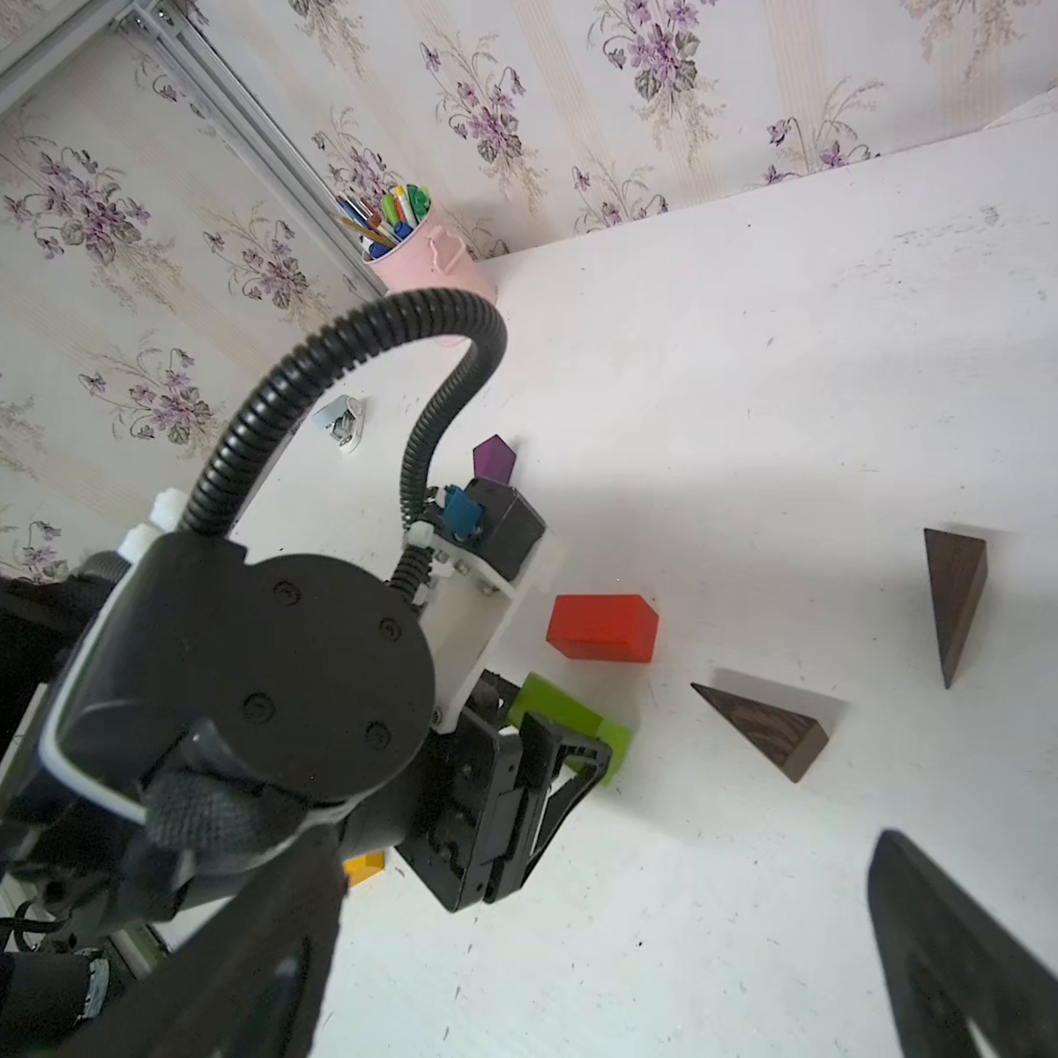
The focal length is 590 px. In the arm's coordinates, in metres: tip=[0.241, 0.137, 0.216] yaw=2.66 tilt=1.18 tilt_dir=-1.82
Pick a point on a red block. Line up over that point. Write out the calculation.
Red block: pixel (598, 626)
Where the gripper would land: (838, 959)
Offset right in the picture ≈ -0.093 m
Offset up in the picture ≈ 0.150 m
Picture right, in the arm's axes = (cos(yaw), sin(yaw)) = (cos(2.66), sin(2.66)) = (-0.886, 0.463)
Picture up, in the arm's axes = (-sin(yaw), cos(yaw)) = (-0.463, -0.886)
Move = offset right × picture right + offset up × picture up = -0.093 × (-0.886, 0.463) + 0.150 × (-0.463, -0.886) = (0.013, -0.176) m
Target = tip + move = (0.241, 0.137) + (0.013, -0.176) = (0.254, -0.039) m
Length of the move = √(0.013² + (-0.176)²) = 0.176 m
Lined up before the move (within 0.02 m)? 0.176 ≥ 0.02, so no
